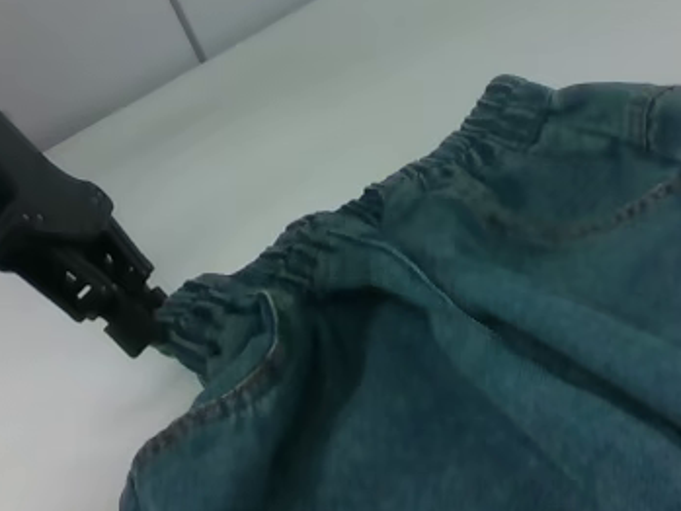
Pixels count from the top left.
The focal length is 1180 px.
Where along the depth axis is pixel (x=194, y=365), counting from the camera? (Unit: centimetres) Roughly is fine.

Estimated at 51 centimetres.

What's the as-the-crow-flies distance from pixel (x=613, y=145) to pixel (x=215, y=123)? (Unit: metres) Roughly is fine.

Straight line: 0.35 metres.

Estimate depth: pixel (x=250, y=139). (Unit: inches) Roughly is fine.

That's 30 inches.

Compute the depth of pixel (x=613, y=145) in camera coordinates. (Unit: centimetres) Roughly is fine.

That's 52 centimetres.

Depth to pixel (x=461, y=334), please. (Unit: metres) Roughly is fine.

0.45 metres, roughly.

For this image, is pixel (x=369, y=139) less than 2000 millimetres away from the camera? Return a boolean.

True

